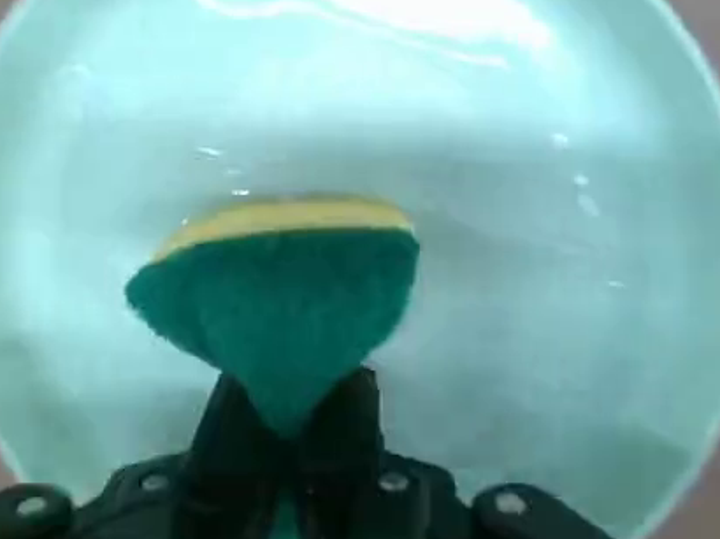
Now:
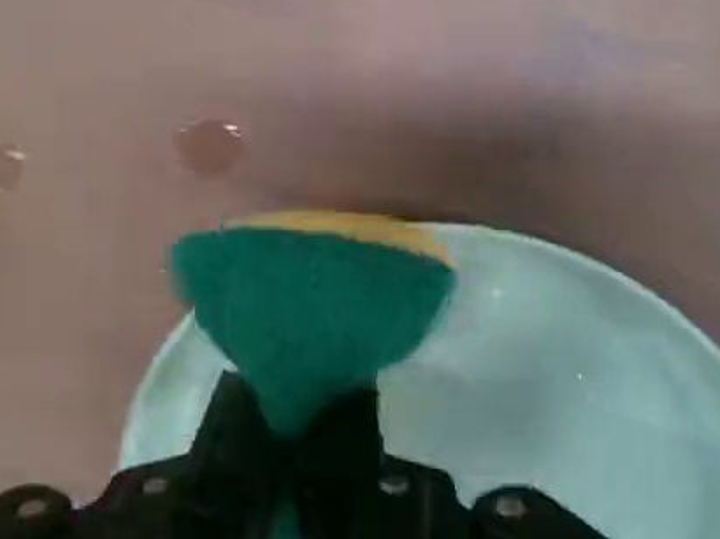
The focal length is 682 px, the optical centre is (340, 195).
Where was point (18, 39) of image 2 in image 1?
out of view
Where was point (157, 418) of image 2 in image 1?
out of view
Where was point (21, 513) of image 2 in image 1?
on the gripper
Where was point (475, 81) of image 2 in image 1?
out of view
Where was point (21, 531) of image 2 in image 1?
on the gripper
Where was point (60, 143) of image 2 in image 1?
out of view
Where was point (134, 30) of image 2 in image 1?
out of view
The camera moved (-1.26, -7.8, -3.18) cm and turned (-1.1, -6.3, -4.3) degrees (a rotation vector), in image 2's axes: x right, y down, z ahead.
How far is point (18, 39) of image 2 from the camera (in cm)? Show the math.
In image 1: out of view, so can't triangulate
Estimated depth: about 20.6 cm
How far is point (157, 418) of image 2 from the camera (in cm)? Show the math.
In image 1: out of view, so can't triangulate
Estimated depth: about 20.0 cm
